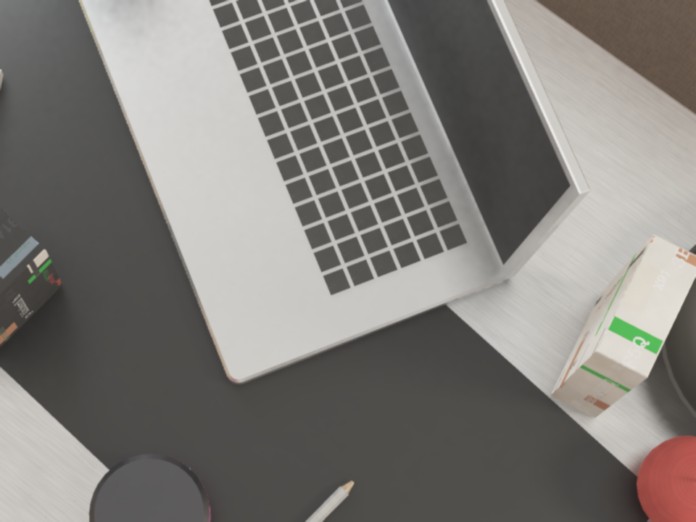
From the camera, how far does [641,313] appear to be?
1.106m

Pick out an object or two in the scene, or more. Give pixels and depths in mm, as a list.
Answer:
- laptop (336,159): 1289 mm

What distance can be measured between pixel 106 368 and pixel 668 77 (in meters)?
0.665

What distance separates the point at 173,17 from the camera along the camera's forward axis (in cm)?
131.0

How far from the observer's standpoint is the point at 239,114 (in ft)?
4.246

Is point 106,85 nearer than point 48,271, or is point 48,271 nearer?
point 48,271

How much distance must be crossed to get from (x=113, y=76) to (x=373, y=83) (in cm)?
19.9

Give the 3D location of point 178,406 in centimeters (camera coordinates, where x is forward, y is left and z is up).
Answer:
(125.0, 12.5, -10.7)

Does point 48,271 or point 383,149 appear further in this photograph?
point 383,149

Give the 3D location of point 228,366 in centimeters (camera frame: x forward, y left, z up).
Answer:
(124.7, 8.8, -7.8)

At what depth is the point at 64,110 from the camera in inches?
51.18

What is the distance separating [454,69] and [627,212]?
7.47 inches

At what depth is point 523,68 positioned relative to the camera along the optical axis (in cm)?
109.9

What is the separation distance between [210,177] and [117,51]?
0.124m

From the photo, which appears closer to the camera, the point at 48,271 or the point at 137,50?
the point at 48,271

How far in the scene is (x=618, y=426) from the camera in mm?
1264

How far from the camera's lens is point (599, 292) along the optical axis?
1288 millimetres

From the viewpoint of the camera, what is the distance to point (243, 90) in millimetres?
1299
